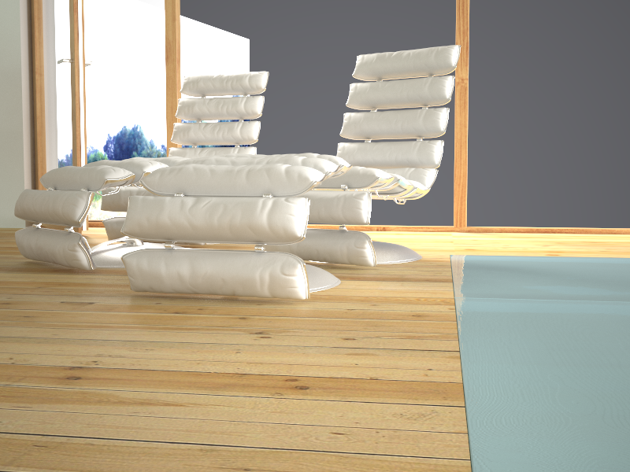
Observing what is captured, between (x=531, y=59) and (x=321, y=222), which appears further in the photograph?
(x=531, y=59)

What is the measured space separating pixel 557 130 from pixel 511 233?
0.69 metres

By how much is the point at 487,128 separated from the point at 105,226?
233cm

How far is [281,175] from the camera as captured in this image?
2039mm

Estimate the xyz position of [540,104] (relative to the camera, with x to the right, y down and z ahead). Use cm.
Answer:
(139, -81, 421)

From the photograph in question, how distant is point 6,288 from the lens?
2282 millimetres

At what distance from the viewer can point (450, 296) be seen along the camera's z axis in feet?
6.82

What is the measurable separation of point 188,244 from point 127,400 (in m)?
2.36

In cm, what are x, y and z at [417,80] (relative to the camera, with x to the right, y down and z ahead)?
(48, -72, 321)

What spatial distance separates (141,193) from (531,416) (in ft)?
8.99

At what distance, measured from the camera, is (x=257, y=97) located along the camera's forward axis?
13.3ft

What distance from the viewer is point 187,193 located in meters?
2.13

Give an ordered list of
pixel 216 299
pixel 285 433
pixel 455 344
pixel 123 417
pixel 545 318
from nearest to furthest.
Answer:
pixel 285 433
pixel 123 417
pixel 455 344
pixel 545 318
pixel 216 299

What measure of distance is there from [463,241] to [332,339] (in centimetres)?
232

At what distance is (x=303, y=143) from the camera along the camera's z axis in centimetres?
450

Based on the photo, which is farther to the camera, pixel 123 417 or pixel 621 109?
pixel 621 109

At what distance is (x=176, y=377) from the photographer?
4.21 ft

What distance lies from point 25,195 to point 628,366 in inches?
92.8

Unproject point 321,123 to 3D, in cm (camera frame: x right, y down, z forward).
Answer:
(4, -72, 447)

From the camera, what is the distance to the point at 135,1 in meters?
24.5

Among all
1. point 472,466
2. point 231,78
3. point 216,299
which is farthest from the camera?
point 231,78

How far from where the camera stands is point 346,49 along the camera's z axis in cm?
440

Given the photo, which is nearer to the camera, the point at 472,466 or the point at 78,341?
the point at 472,466
